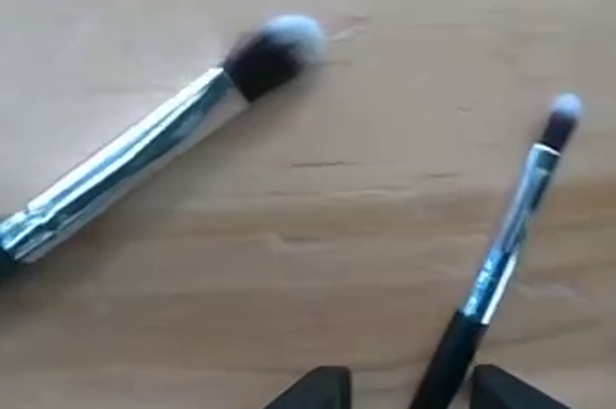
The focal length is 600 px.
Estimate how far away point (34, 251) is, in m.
0.09
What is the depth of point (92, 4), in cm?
7.8
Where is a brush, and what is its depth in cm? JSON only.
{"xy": [274, 52], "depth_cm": 8.3}
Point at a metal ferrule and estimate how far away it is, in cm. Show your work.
Location: (207, 101)
Edge pixels: (6, 249), (233, 84)
Size in the image = sqrt((233 - 6)**2 + (249 - 84)**2) = 281 px
True size ~ 3.9 cm
Distance from the camera = focal length * true size / size in the image = 600 * 3.9 / 281 = 8.3 cm
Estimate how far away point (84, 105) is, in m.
0.08
